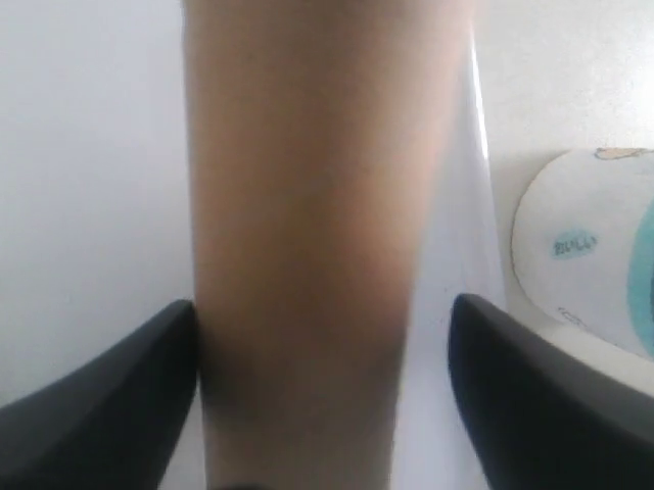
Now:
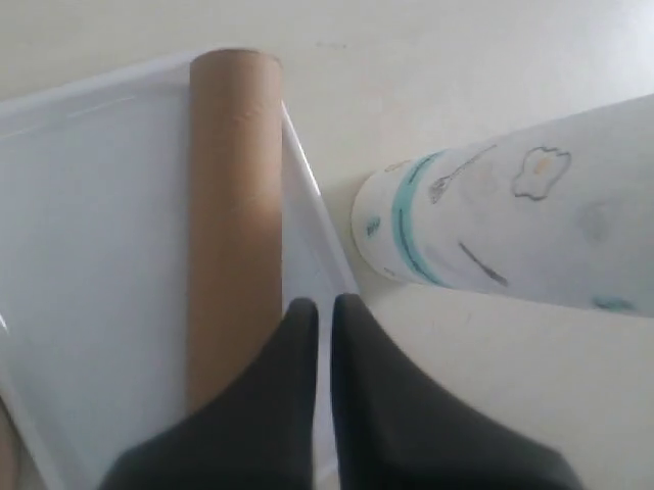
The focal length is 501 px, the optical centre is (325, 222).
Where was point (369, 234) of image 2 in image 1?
[557, 254]
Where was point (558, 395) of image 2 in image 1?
out of view
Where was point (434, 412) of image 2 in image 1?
on the gripper
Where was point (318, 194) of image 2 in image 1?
[482, 170]
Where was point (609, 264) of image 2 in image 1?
out of view
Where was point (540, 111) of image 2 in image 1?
out of view
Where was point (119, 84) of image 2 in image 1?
out of view
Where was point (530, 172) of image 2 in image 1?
out of view
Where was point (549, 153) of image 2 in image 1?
out of view
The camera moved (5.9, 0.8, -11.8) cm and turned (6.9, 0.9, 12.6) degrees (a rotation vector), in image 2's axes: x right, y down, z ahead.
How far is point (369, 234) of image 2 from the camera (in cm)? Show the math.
Same point in image 1: (557, 254)
Lens distortion: small
With the camera's turn undone = (557, 254) rotated by (-6.9, -0.9, -12.6) degrees = (558, 263)
Shift in x = 558 − 369 = 189 px
Pixels from centre = 558 − 325 = 233 px
Depth = (focal length × move right − pixels from centre × move ahead) ÷ shift = (501 × 5.9 − 233 × (-11.8)) ÷ 189 = (2955.9 − (-2749.4)) ÷ 189 = 5705.3 ÷ 189 = 30.2 cm
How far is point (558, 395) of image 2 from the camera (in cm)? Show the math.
Same point in image 1: out of view, so can't triangulate
Depth by eye ≈ 38.4 cm
